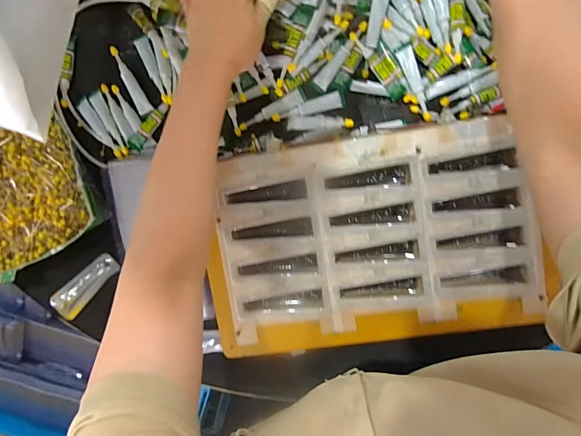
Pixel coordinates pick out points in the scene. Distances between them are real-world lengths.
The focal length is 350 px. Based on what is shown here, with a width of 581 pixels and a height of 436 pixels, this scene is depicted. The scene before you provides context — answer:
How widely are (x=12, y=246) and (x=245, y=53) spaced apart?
0.35m

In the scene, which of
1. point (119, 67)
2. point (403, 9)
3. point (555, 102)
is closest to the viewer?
point (555, 102)

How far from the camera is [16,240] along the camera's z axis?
42.5 cm

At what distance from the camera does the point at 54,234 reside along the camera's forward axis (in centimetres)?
41.9

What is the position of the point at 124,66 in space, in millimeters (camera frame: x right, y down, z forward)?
(-187, -172, 413)

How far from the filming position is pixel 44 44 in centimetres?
26.8

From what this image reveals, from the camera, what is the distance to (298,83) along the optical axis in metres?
0.39

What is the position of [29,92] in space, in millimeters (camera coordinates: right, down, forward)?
(-187, -90, 266)

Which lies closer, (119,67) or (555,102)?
(555,102)

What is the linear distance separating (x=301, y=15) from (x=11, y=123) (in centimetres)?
27.8

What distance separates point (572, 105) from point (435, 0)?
0.20m

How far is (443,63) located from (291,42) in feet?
0.53

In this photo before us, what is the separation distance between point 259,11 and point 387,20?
0.13 meters

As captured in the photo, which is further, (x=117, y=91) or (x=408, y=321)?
(x=117, y=91)

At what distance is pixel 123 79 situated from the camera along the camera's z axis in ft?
1.36

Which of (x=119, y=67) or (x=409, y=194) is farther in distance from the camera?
(x=119, y=67)

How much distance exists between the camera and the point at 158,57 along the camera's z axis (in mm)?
405

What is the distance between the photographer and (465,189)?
354 millimetres

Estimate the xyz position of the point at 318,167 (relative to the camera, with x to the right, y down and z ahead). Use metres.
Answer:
(0.030, -0.053, 0.372)

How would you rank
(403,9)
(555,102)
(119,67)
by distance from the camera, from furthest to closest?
1. (119,67)
2. (403,9)
3. (555,102)

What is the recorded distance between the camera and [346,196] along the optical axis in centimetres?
37.5

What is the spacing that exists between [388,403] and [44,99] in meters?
0.34

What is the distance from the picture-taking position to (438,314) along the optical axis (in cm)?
37.0
